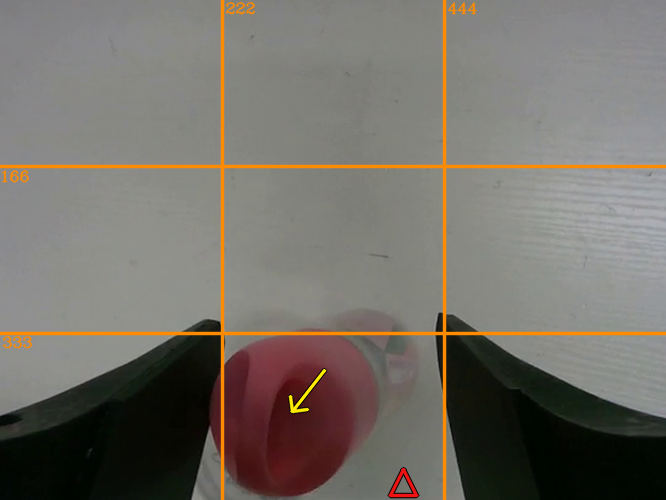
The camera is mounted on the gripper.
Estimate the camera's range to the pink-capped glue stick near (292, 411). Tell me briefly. It's 124 mm away.
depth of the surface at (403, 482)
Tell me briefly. The camera is 232 mm from the surface at (403, 482).
